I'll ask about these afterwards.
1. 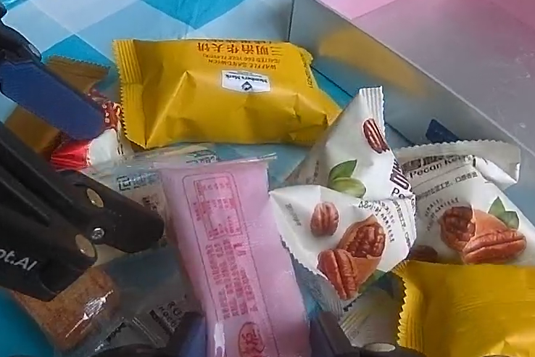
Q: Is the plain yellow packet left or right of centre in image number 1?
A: left
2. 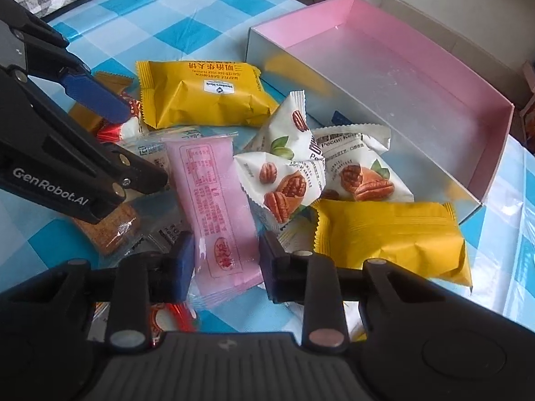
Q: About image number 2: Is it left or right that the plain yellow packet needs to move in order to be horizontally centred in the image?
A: right
